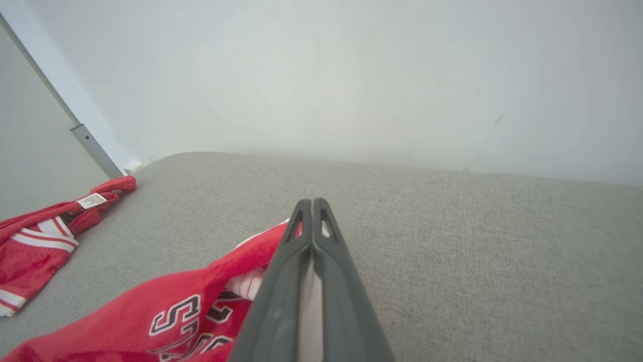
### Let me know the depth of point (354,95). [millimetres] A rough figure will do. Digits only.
377

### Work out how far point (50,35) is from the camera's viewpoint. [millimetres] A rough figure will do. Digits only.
589

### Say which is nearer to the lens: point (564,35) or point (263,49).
point (564,35)

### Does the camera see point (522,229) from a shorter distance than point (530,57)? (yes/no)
Yes.

